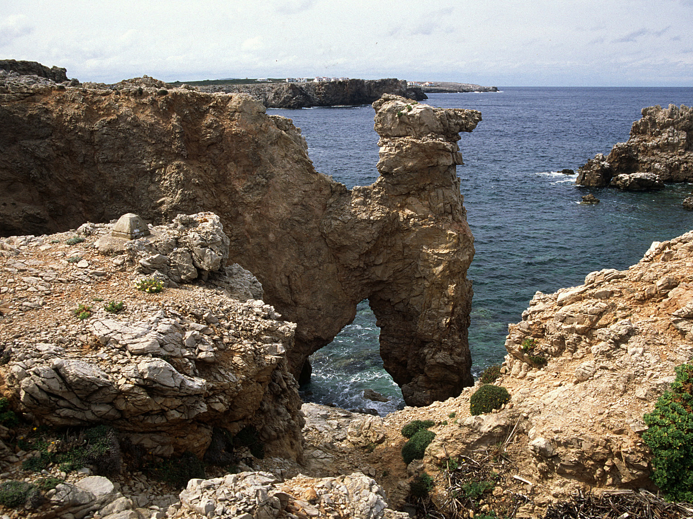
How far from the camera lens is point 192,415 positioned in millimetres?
15731

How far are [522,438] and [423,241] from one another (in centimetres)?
1594

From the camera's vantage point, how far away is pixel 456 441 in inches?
814

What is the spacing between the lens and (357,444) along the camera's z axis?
2493 centimetres

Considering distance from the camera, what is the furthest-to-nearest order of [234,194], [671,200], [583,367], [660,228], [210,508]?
1. [671,200]
2. [660,228]
3. [234,194]
4. [583,367]
5. [210,508]

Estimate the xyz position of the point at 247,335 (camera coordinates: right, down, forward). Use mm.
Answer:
(-3878, 2975, 18811)

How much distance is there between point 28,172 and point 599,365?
33159 mm

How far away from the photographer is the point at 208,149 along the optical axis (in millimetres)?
31736

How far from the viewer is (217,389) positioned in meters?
16.7

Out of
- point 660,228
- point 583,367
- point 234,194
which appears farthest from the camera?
point 660,228

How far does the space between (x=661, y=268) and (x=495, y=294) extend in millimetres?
28233

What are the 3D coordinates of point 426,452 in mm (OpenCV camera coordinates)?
(3556, 8579, 21485)

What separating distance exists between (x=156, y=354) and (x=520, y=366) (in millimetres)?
16661

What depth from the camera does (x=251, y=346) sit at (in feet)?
60.2

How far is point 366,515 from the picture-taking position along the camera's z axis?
14.2 meters

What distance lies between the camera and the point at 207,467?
17.3m

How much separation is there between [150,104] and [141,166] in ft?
13.4

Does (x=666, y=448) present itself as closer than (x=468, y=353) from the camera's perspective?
Yes

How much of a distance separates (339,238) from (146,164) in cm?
1335

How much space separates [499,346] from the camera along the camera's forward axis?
40862 mm

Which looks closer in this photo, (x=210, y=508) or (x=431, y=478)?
(x=210, y=508)

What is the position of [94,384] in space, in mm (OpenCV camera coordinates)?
(-7434, 3677, 14163)

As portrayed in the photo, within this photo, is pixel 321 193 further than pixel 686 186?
No
